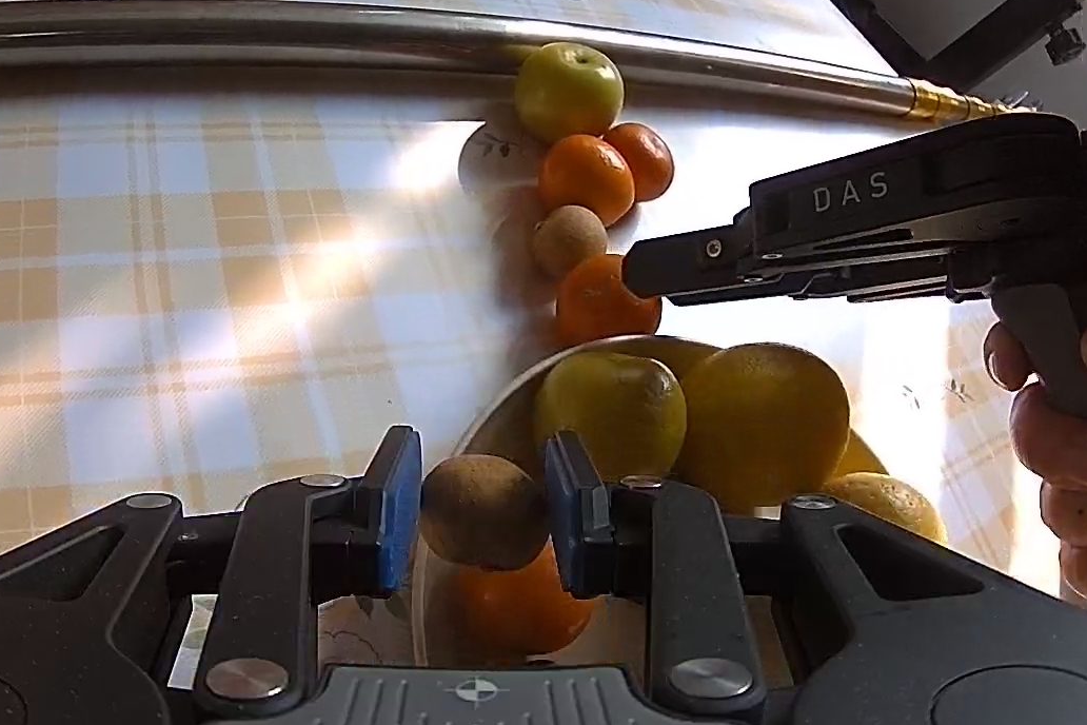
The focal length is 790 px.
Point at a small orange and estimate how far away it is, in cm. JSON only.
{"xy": [584, 172], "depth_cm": 30.3}
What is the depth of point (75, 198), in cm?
24.7
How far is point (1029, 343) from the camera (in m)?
0.166
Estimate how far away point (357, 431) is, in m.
0.234
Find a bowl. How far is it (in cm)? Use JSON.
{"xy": [612, 638], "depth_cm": 21.1}
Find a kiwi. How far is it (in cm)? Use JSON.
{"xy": [483, 510], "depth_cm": 13.4}
